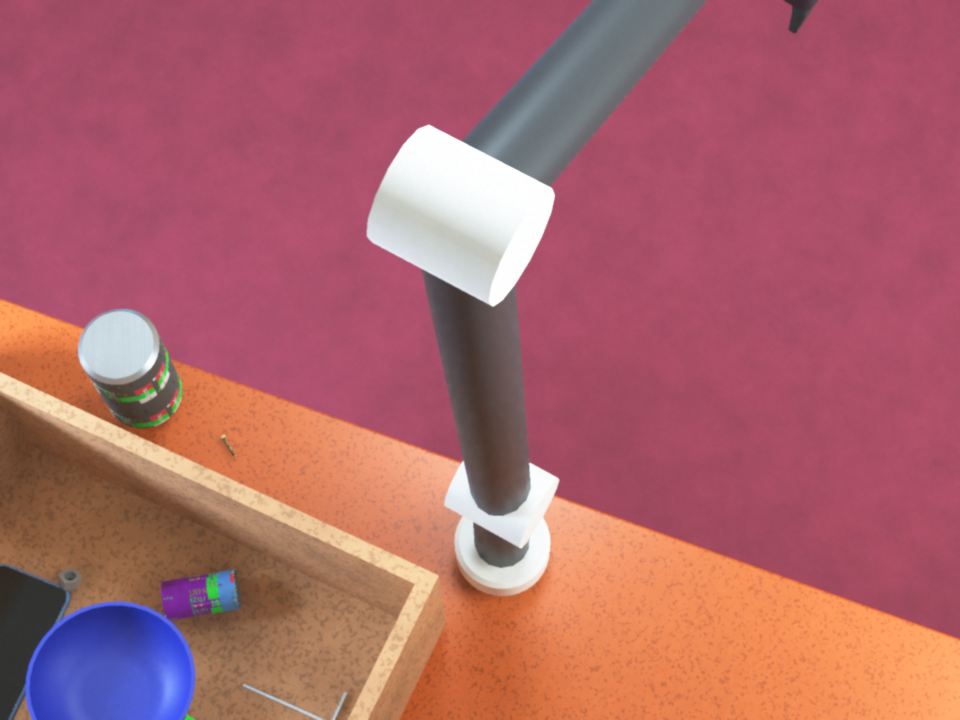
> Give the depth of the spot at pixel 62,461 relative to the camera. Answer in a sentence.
The distance from the camera to the spot at pixel 62,461 is 1.59 m.
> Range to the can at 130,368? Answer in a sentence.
The can at 130,368 has a depth from the camera of 1.49 m.
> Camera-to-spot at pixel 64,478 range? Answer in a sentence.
The camera sees the spot at pixel 64,478 at a depth of 1.58 m.
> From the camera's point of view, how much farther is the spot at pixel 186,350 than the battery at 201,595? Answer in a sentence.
Seen from the camera, the spot at pixel 186,350 lies further off than the battery at 201,595 by about 0.87 m.
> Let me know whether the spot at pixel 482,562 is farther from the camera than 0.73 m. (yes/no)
Yes.
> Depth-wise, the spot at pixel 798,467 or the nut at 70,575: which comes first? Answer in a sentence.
Comparing the spot at pixel 798,467 with the nut at 70,575, the nearer to the camera is the nut at 70,575.
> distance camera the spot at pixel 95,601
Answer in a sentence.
The spot at pixel 95,601 sits 1.55 m from the camera.
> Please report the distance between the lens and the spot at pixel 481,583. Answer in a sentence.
By my estimate, the spot at pixel 481,583 is 1.52 m from the camera.
